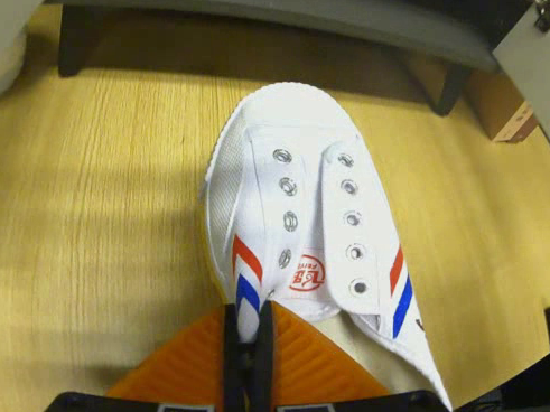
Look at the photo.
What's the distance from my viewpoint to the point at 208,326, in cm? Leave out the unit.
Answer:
12.6
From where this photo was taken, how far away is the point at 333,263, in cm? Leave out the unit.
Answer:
15.4
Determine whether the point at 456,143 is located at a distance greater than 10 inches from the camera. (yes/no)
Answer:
yes
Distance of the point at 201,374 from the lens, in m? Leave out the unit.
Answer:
0.097
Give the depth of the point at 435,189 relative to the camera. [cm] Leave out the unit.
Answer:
37.7
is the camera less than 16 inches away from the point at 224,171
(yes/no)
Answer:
yes
